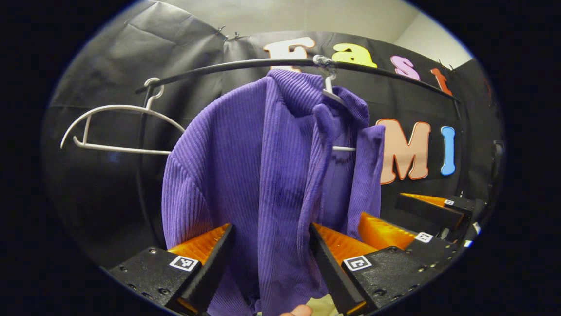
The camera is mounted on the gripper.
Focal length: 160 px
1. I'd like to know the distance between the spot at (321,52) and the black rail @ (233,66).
Somewhere around 61.8 cm.
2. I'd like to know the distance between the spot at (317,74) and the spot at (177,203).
Somewhere around 70.1 cm.
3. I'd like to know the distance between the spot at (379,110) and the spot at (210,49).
Somewhere around 86.2 cm.
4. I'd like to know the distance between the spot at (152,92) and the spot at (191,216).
Somewhere around 32.6 cm.
